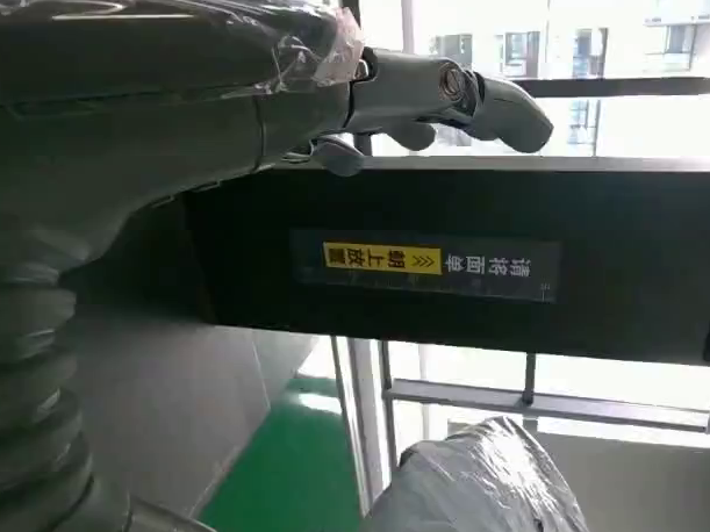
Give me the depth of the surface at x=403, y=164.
35.7 cm
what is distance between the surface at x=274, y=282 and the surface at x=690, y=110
235.8 cm
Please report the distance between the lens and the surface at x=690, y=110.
204.2 cm
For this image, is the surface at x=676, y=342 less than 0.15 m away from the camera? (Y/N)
N
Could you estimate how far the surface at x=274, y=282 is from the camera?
43.5 cm
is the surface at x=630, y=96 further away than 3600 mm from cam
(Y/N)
N
